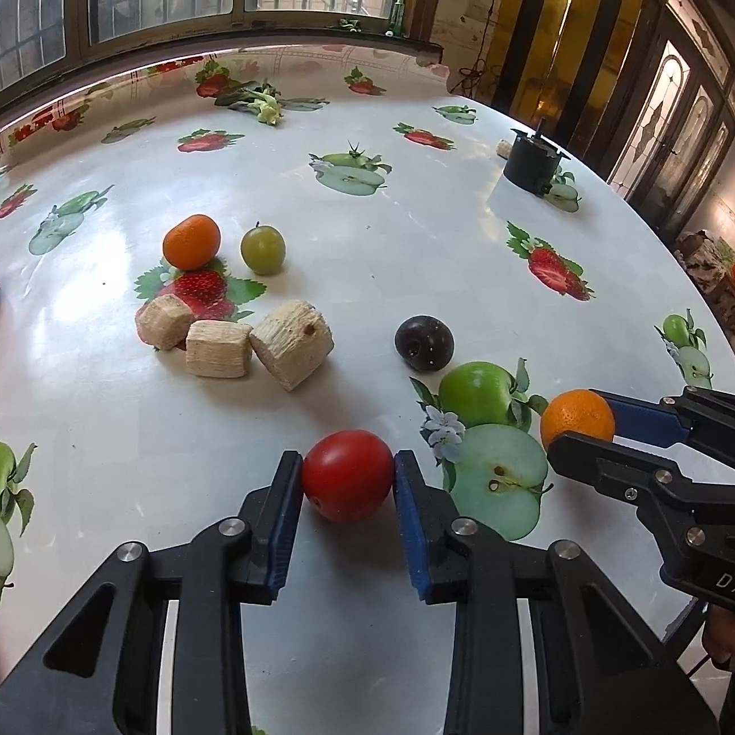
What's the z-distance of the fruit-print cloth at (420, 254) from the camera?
218 millimeters
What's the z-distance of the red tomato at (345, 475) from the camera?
106 millimeters
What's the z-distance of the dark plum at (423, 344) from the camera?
154 millimeters
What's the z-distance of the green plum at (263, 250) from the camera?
178 millimeters
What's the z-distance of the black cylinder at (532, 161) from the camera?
291 millimeters
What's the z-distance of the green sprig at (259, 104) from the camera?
332 millimeters
